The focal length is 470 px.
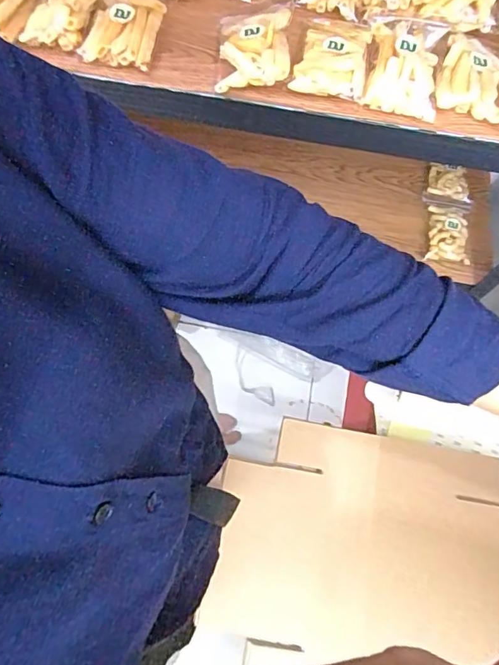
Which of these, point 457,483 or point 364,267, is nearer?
point 364,267

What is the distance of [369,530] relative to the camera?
0.542 meters

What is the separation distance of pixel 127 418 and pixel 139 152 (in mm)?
135

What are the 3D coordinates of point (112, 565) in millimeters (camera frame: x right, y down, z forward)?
(-68, 114, 262)

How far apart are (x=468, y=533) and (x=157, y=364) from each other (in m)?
0.442

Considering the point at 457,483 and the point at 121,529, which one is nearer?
the point at 121,529

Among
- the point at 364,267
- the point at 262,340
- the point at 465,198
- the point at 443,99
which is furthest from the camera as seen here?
the point at 262,340

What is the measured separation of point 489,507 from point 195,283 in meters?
0.476

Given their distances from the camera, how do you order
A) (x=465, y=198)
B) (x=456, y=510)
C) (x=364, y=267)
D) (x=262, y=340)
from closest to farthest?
(x=364, y=267)
(x=456, y=510)
(x=465, y=198)
(x=262, y=340)

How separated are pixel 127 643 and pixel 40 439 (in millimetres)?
141

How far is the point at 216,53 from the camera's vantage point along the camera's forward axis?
54.3 cm

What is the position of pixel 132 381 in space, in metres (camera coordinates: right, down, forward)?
(-0.061, 0.023, 0.259)

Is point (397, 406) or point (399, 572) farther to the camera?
point (397, 406)

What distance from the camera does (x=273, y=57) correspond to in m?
0.494

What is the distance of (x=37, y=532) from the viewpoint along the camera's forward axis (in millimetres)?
214

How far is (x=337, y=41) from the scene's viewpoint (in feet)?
1.646

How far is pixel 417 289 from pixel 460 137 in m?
0.366

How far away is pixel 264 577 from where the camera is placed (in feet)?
1.720

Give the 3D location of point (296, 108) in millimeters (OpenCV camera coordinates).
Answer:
(54, -264, 519)

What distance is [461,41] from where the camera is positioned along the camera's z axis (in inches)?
20.15

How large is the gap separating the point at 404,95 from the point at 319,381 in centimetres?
85.6

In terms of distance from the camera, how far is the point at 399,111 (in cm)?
50.2

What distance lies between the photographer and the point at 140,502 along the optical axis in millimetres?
279
